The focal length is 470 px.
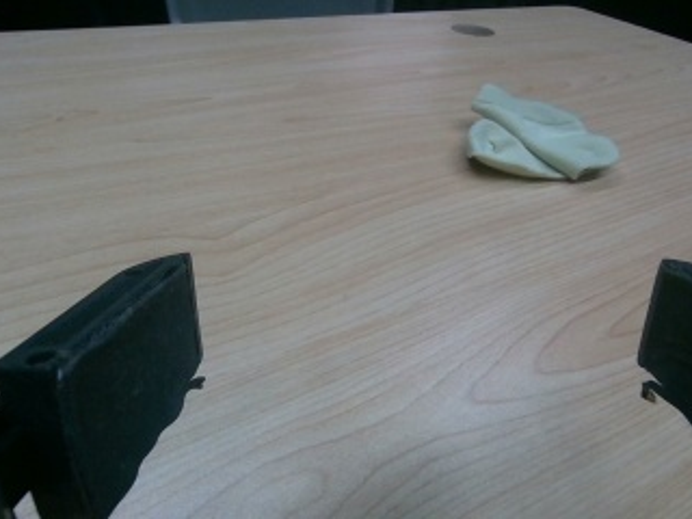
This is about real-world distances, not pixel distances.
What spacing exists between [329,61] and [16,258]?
0.302 meters

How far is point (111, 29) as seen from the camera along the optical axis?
0.463 meters

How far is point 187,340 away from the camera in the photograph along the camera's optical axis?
86mm

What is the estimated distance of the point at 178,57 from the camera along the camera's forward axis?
15.99 inches

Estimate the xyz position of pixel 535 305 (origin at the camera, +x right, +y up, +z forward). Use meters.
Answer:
(0.077, -0.019, 0.187)

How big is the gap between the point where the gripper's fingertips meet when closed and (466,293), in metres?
0.086

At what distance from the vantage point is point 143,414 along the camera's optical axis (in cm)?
7.3

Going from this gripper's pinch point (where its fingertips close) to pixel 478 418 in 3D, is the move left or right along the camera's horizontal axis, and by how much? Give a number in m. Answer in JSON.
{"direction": "right", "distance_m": 0.025}

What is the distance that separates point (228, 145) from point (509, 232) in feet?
0.554

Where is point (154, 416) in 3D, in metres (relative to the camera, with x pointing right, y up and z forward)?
(-0.030, -0.025, 0.076)

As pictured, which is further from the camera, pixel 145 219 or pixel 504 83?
pixel 504 83

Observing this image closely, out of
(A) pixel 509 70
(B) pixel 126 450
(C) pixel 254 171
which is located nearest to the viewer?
(B) pixel 126 450

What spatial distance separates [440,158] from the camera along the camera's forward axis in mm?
281

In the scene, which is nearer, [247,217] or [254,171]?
[247,217]

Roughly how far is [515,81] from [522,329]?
298 millimetres

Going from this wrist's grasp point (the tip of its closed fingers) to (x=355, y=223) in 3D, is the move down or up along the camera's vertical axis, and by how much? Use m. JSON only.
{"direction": "up", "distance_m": 0.025}

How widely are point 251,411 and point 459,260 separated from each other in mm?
110

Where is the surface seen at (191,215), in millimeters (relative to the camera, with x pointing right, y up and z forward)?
(-73, 21, 227)

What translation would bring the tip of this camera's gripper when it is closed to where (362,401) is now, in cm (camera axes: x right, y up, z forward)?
(-1.2, -3.8, 3.9)

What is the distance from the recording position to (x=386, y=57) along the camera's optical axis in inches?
16.92

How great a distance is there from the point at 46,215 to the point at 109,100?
13.8 cm

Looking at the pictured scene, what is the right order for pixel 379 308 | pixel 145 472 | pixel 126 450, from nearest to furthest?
pixel 126 450
pixel 145 472
pixel 379 308

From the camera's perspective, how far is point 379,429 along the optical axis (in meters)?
0.144

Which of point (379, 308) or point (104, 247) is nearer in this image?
point (379, 308)

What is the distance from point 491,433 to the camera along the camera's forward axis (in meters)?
0.143

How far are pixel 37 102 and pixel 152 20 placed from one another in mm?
1276

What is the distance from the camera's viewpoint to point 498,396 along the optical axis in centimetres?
15.3
